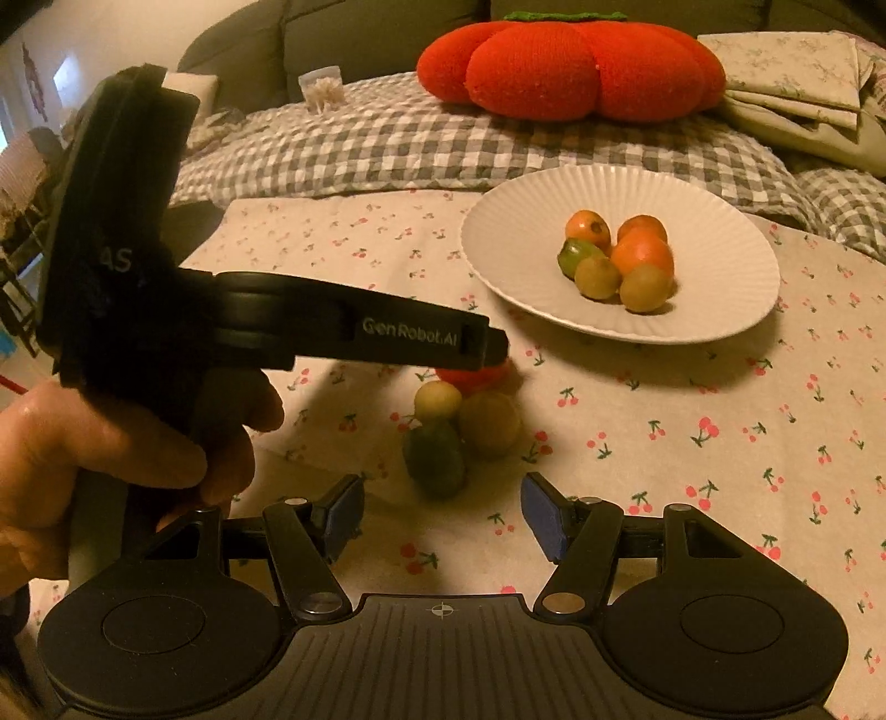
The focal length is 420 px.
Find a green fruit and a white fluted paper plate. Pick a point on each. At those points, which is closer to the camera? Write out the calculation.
Green fruit: at (598, 278), depth ≈ 22.1 cm
White fluted paper plate: at (512, 234), depth ≈ 27.4 cm
Depths: 22.1 < 27.4
Closer: green fruit
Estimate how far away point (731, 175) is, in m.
0.276
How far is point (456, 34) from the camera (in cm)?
33.1
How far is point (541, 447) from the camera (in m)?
0.193
